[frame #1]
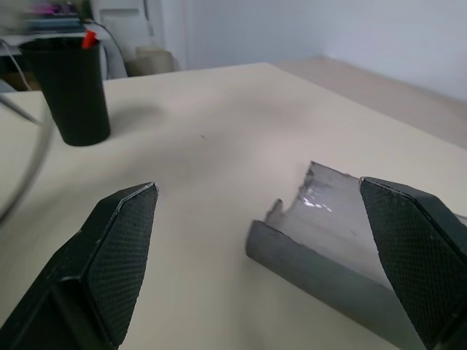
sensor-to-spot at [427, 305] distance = 0.067 m
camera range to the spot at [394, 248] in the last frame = 0.080 m
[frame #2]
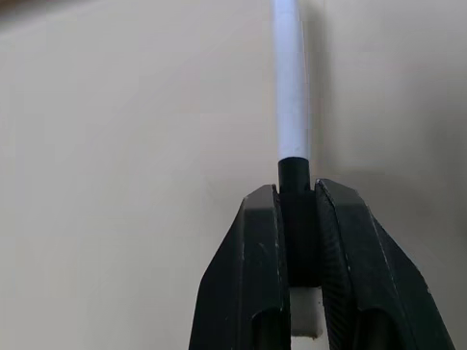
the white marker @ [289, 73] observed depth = 0.105 m
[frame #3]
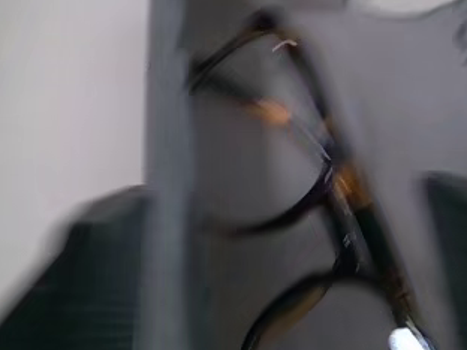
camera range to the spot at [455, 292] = 0.090 m
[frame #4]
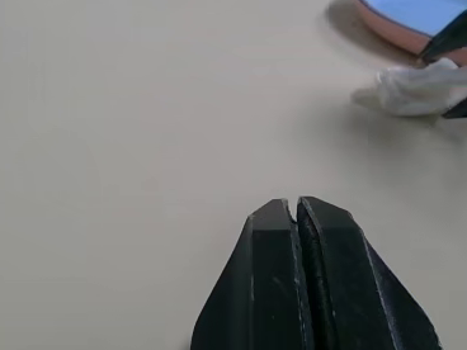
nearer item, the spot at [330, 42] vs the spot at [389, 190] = the spot at [389, 190]
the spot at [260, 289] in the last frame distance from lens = 0.066 m
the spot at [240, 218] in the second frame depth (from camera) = 0.079 m
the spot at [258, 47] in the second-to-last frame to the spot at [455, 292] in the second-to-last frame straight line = 0.108 m
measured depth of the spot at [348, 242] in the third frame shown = 0.158 m
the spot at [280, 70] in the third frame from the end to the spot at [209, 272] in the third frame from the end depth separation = 0.036 m
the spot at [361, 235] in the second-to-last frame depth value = 0.159 m
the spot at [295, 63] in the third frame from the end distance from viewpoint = 0.106 m
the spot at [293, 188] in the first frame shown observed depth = 0.298 m
